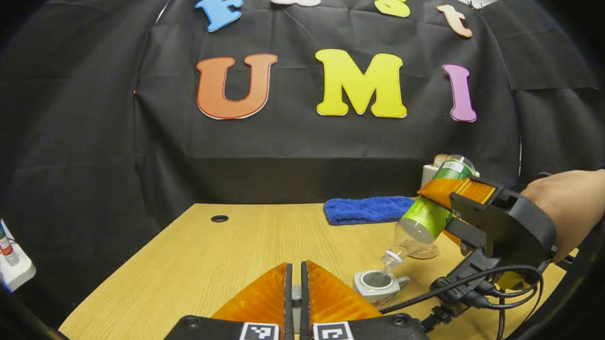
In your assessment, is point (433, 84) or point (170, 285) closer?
point (170, 285)

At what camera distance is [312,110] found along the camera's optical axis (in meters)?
0.706

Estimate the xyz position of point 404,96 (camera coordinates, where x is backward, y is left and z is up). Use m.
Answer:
(-0.695, -0.376, 0.307)

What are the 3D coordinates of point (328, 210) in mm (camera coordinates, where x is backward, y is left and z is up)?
(-609, -75, -132)

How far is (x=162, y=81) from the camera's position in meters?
0.632

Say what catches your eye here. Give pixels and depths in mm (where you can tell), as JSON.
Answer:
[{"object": "teapot", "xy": [380, 283], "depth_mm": 231}, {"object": "folded blue cloth", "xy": [368, 209], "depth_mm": 585}, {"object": "bottle", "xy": [428, 215]}]

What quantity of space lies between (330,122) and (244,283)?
59.6 centimetres

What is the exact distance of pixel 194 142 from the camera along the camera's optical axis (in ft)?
2.238

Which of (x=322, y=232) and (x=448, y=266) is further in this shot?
(x=322, y=232)

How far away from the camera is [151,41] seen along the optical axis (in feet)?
1.912

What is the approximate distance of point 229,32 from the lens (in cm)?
66.1

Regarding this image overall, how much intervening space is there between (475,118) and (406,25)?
1.761 ft

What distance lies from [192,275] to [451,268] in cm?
46.9

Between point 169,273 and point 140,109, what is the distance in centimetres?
68.6

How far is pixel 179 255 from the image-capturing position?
1.175 feet

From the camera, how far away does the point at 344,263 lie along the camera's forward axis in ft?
1.202

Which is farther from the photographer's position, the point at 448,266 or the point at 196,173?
the point at 196,173

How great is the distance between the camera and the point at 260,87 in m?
0.695
